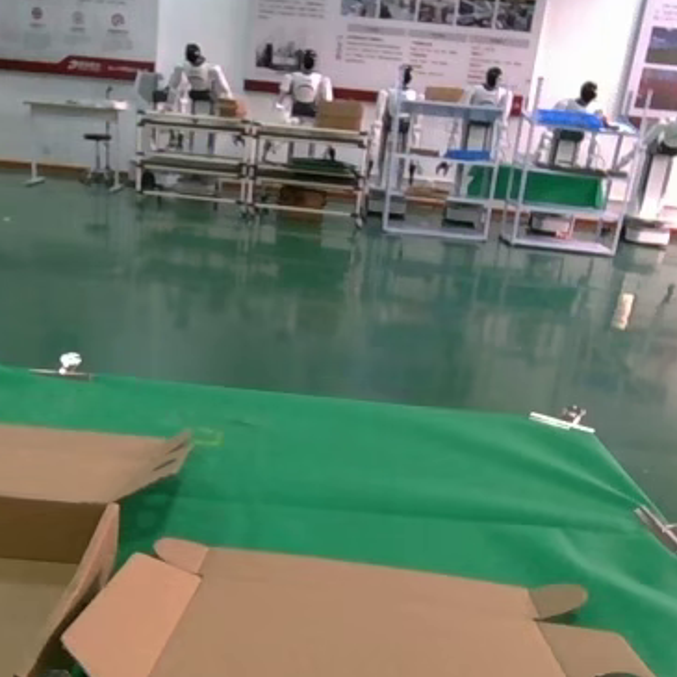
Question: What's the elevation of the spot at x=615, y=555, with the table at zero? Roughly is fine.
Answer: 0.00 meters

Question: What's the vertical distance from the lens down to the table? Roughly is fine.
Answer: 0.31 meters

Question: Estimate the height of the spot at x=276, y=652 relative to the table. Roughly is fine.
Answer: 0.03 meters

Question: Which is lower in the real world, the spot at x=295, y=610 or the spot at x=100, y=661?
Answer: the spot at x=295, y=610

